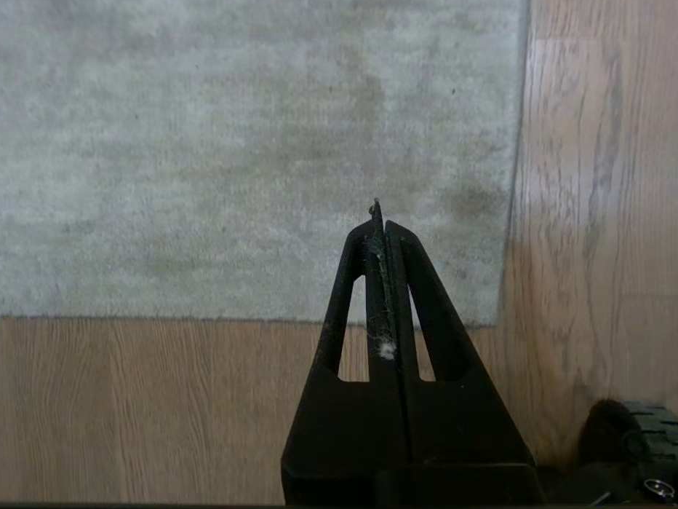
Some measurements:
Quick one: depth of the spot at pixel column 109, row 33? Approximately 53.2 cm
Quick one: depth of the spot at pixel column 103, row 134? Approximately 54.8 cm
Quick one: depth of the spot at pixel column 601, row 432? Approximately 53.7 cm
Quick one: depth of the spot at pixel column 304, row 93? Approximately 53.8 cm
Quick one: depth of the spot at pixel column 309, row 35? Approximately 53.0 cm
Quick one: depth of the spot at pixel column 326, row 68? Approximately 53.4 cm
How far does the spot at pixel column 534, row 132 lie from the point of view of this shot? Approximately 54.9 cm
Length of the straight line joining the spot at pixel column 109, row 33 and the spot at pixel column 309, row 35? Approximately 22.7 cm
